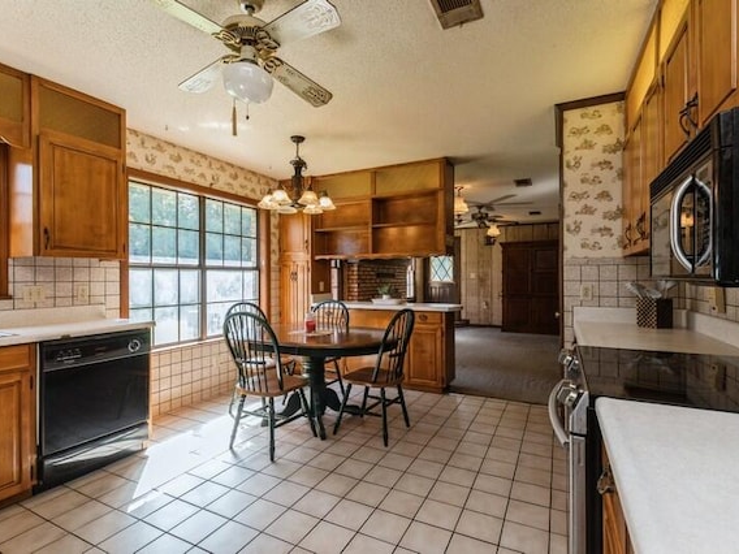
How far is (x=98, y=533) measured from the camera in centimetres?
181

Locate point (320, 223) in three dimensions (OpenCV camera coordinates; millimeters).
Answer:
(-604, -665, 4897)

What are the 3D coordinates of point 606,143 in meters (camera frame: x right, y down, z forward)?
(1.64, -0.92, 2.76)

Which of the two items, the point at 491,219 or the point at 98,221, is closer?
the point at 98,221

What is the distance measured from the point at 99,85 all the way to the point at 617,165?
136 inches

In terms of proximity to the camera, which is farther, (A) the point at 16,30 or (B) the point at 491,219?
(B) the point at 491,219

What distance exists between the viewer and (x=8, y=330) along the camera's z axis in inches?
92.3

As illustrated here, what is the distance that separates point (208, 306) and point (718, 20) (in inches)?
162

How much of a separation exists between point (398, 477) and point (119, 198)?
2.68 meters

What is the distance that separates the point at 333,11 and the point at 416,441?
8.54 ft

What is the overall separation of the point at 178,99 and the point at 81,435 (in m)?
2.23

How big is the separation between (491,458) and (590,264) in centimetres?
149

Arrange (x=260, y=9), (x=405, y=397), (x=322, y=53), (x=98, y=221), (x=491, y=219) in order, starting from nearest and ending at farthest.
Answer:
(x=260, y=9) → (x=322, y=53) → (x=98, y=221) → (x=405, y=397) → (x=491, y=219)

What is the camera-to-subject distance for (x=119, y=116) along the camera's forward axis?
9.38 ft

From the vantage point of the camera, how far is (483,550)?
171 centimetres

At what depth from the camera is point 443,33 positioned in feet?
6.60

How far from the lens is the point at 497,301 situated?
9038 mm

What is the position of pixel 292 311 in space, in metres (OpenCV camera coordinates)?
(-0.96, 0.43, 4.88)

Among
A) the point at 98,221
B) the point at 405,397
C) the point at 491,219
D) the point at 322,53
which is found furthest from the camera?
the point at 491,219

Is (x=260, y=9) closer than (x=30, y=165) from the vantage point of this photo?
Yes

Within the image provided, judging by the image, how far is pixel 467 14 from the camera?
6.05ft

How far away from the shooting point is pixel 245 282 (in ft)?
15.1

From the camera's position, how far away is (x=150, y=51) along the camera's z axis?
84.7 inches
